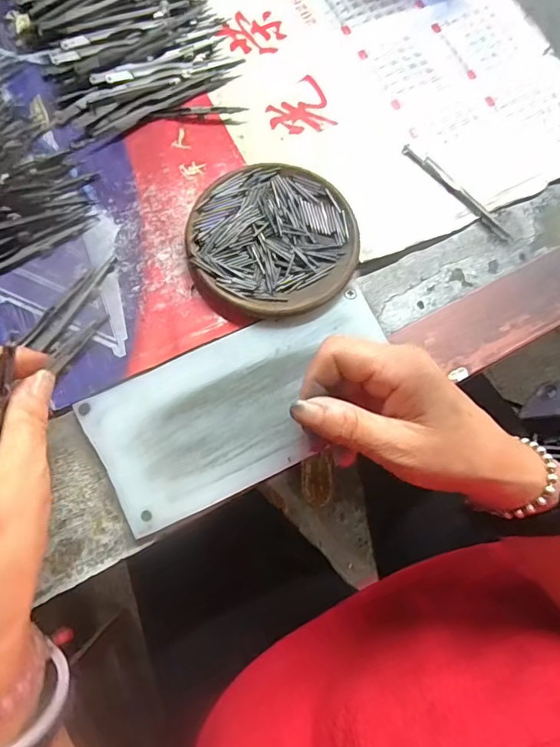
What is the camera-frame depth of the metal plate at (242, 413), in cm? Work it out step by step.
Edges: (105, 470), (385, 337)
Physical span across the line of sight ≈ 19.8 cm
Span in the image = √((385 − 105)² + (470 − 337)²) = 310 px
Focal length ≈ 480 px
Depth = focal length × physical span ÷ span in the image = 480 × 19.8 ÷ 310 = 30.7 cm
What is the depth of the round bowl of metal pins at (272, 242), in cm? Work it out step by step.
Edges: (184, 240), (360, 241)
Physical span across the line of sight ≈ 12.1 cm
Span in the image = √((360 − 184)² + (241 − 240)²) = 176 px
Depth = focal length × physical span ÷ span in the image = 480 × 12.1 ÷ 176 = 33.0 cm
